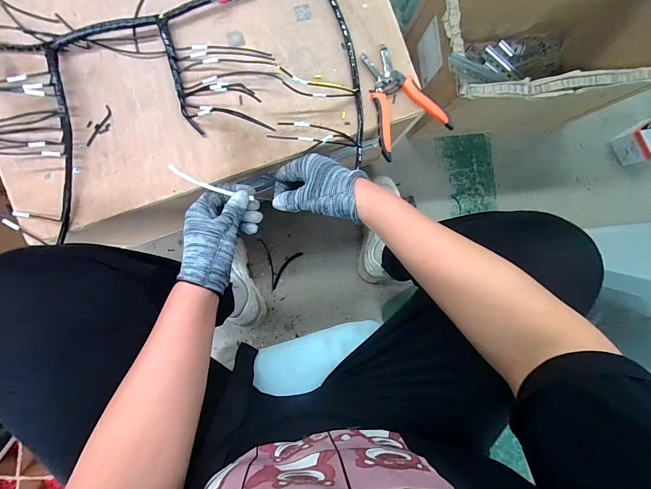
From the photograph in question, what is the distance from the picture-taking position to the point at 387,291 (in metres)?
0.779

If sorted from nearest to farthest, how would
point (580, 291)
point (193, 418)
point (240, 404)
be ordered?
point (193, 418)
point (580, 291)
point (240, 404)

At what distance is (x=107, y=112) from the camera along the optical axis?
0.438 meters

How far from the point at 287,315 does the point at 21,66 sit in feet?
2.019

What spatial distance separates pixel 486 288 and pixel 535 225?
0.182 m

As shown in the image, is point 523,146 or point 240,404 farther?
point 523,146

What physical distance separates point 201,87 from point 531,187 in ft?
2.752

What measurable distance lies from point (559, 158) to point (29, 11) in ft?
3.669

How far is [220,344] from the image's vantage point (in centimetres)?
73.1

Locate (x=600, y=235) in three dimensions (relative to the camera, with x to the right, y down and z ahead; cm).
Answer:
(89.3, -2.8, 101.6)

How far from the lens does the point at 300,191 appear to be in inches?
14.49

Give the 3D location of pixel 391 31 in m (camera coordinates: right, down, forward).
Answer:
(0.102, -0.327, 0.480)

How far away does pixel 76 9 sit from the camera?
1.438ft

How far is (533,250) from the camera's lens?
40.0 cm

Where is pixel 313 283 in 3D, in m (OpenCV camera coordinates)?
(-0.029, 0.096, 0.768)

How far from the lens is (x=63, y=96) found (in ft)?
1.347

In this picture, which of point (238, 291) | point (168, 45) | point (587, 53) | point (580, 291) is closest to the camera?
point (580, 291)

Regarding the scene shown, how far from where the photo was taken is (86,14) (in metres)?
0.441

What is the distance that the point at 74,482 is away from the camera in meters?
0.248

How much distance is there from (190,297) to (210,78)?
1.017 ft

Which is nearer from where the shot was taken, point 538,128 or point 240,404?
point 240,404

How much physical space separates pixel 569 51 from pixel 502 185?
34.7 cm

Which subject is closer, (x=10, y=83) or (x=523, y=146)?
(x=10, y=83)
